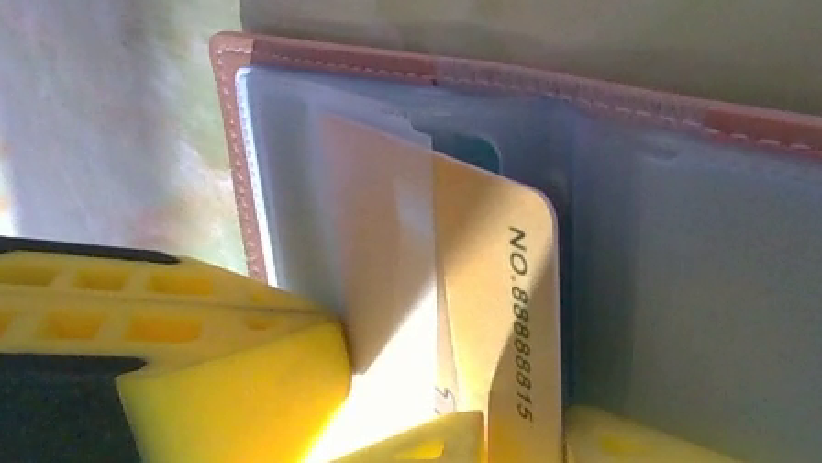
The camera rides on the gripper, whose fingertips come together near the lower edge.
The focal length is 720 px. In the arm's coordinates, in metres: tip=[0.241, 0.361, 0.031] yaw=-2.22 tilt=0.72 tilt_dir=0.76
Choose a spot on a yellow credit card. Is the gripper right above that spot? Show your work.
Yellow credit card: pixel (512, 309)
Spot straight below the gripper: (530, 435)
Offset right in the picture ≈ -0.003 m
Offset up in the picture ≈ 0.018 m
Picture right, in the arm's axes = (cos(yaw), sin(yaw)) = (cos(-2.22), sin(-2.22)) = (-0.605, -0.797)
Picture up, in the arm's axes = (-sin(yaw), cos(yaw)) = (0.797, -0.605)
Move = offset right × picture right + offset up × picture up = -0.003 × (-0.605, -0.797) + 0.018 × (0.797, -0.605) = (0.016, -0.008) m
Goal = tip + move = (0.241, 0.361) + (0.016, -0.008) = (0.257, 0.353) m
Length of the move = √(0.016² + (-0.008)²) = 0.018 m
Lined up (within 0.02 m)? 0.018 < 0.02, so yes
